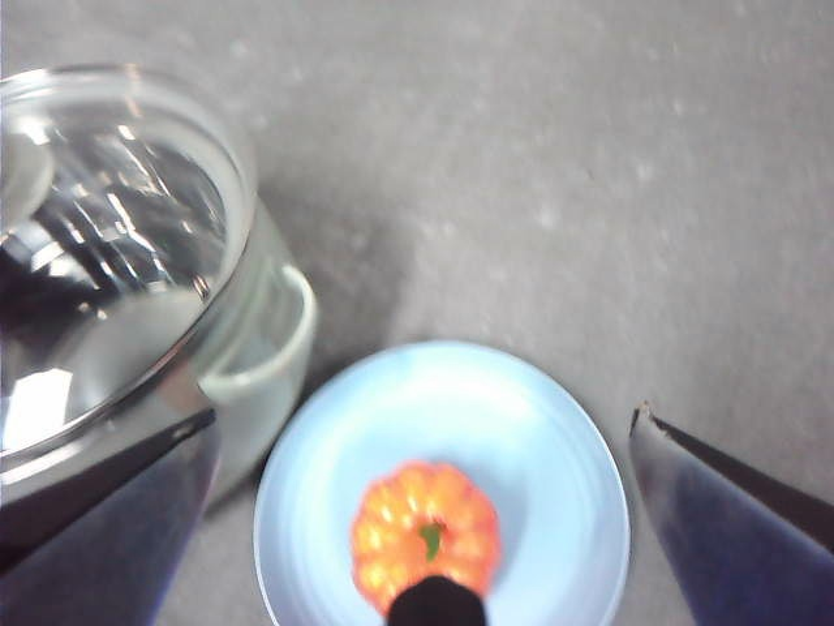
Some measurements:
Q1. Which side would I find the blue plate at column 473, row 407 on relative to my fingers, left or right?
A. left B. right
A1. B.

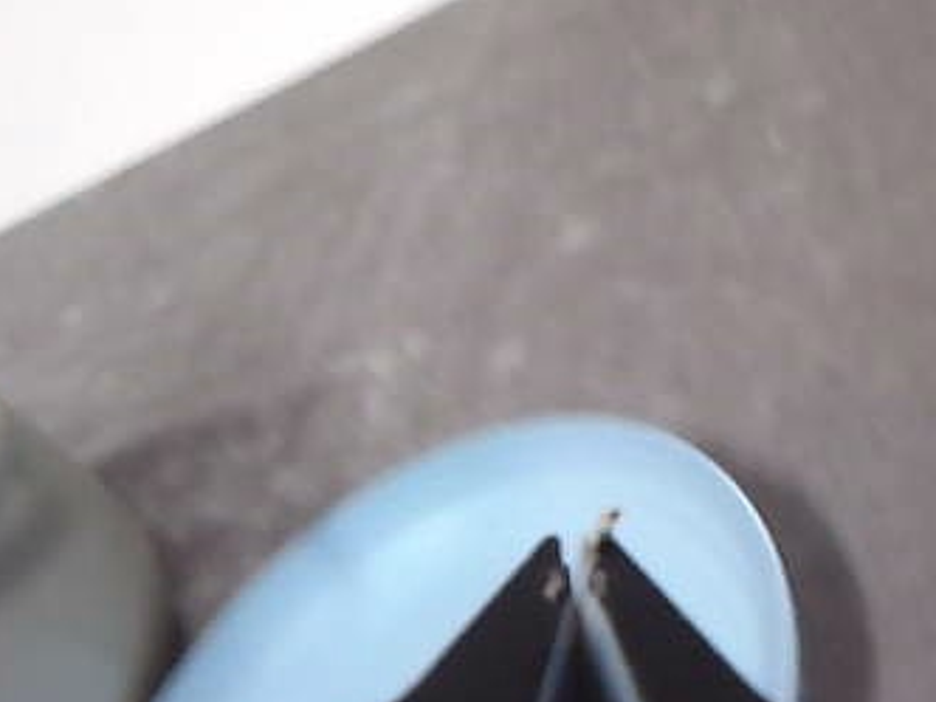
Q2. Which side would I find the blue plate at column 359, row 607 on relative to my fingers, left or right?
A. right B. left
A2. B.

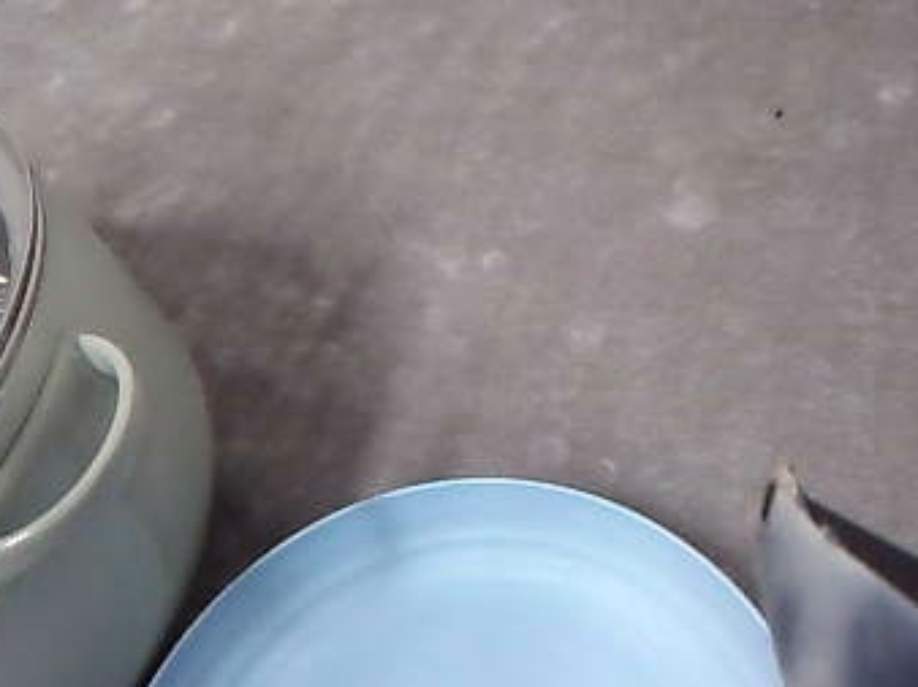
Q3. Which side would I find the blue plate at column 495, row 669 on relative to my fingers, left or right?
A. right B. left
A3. A.

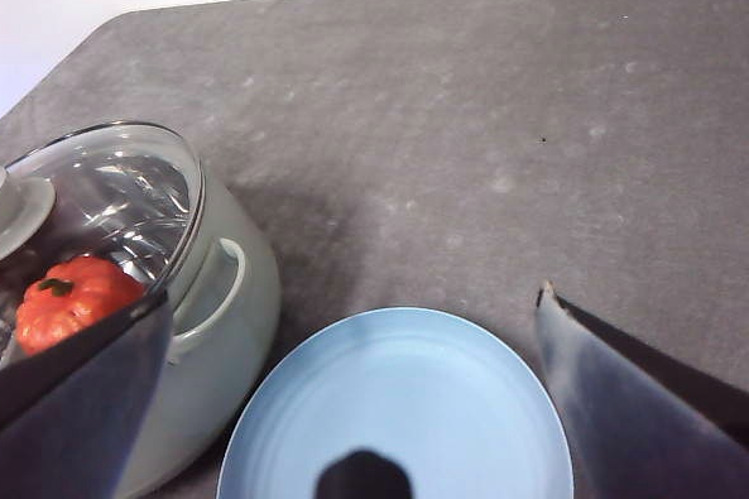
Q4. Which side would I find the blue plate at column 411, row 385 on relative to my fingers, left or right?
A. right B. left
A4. A.

